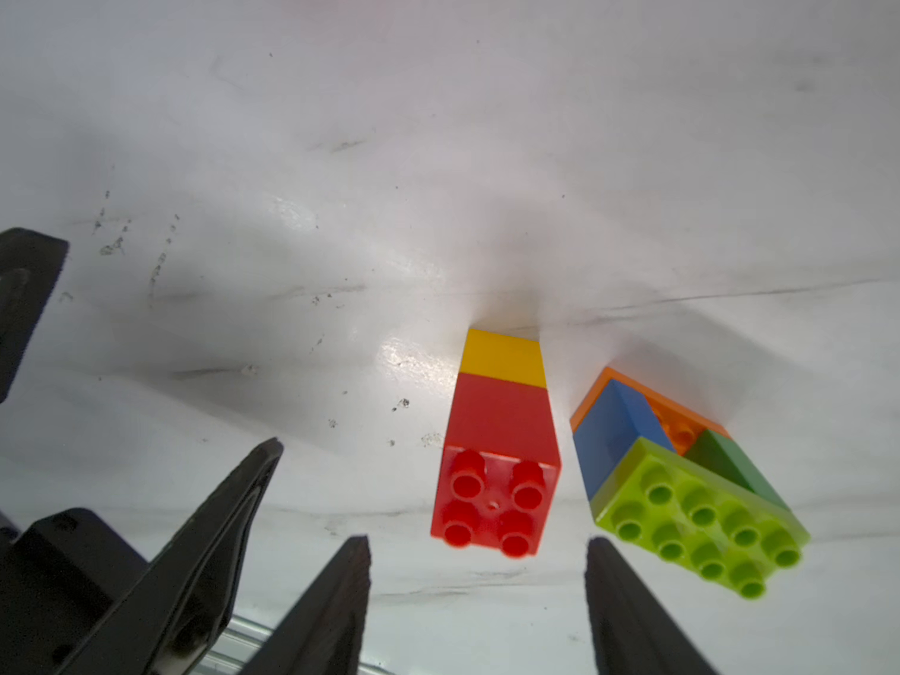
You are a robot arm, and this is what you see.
If the green lego brick at 670,508 were pushed straight away from the yellow brick at 500,357, which way would it move from the camera's view, right or left? -> Right.
With y measured upward from the image's bottom edge, which of the green lego brick at 670,508 or the yellow brick at 500,357 comes first when sorting by y descending? -> The yellow brick.
If you stuck a marker halfway between the yellow brick at 500,357 and the green lego brick at 670,508, which side of the marker would the green lego brick at 670,508 be on, right or left? -> Right.
